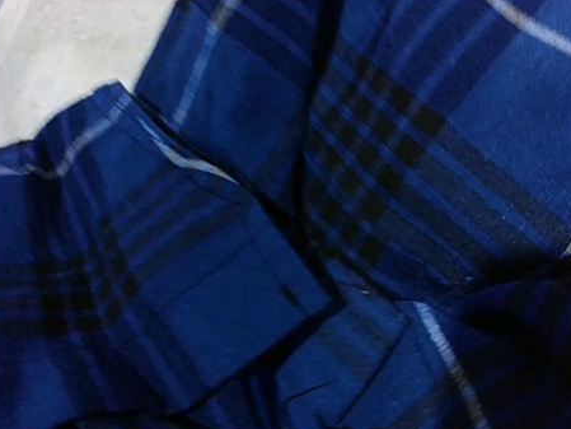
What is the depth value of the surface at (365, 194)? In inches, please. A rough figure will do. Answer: About 5 inches from the camera.
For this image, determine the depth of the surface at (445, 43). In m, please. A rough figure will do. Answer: 0.12 metres from the camera.
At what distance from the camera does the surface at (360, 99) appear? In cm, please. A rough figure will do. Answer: Close to 13 centimetres.
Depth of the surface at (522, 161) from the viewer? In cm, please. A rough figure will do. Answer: Its depth is about 10 centimetres.
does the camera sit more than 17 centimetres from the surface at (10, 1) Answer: Yes.
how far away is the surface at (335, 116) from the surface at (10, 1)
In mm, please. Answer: The distance is about 481 millimetres.
